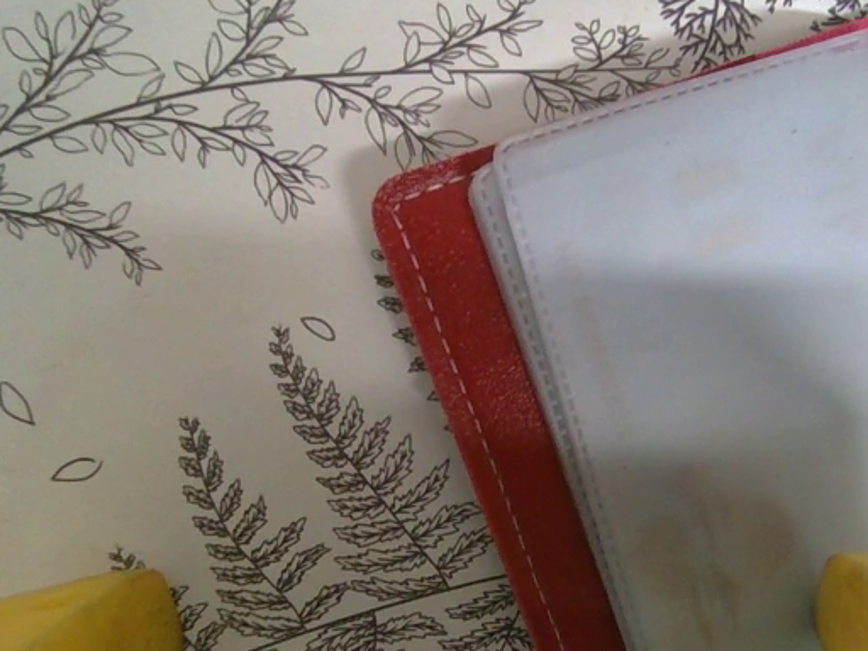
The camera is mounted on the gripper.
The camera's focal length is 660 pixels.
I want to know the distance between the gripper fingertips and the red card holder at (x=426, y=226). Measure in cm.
5.1cm.
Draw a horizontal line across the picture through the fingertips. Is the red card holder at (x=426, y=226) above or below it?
Above.
